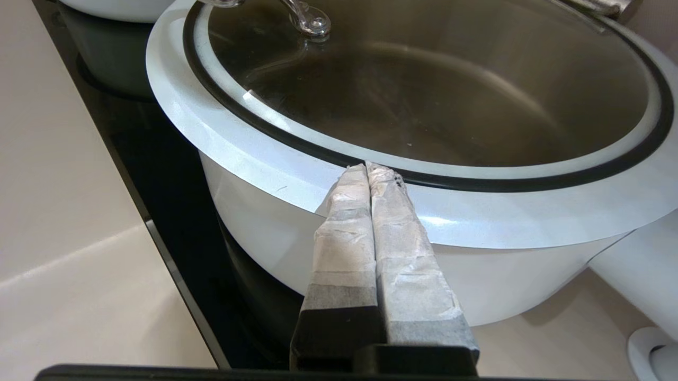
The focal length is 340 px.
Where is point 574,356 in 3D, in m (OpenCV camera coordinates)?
(0.141, 0.099, 0.204)

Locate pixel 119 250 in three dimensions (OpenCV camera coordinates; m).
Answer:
(-0.149, 0.038, 0.228)

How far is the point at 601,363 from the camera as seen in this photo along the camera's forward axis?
203 mm

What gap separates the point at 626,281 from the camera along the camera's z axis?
15.6cm

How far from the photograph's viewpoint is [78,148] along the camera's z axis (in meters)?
0.287

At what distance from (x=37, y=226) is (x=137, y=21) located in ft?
1.117

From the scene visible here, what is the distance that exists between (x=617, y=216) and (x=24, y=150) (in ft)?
1.321

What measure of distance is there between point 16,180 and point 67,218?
0.064m

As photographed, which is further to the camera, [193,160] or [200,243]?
[193,160]

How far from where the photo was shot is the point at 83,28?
43.8 cm

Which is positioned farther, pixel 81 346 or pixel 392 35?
pixel 392 35

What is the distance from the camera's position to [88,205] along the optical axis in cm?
24.8

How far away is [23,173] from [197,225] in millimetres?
149

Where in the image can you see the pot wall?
[253, 228]

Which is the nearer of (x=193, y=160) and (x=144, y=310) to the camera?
(x=144, y=310)

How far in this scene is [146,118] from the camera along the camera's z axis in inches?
12.79

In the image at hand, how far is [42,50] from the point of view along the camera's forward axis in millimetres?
399

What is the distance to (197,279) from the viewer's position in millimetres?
219
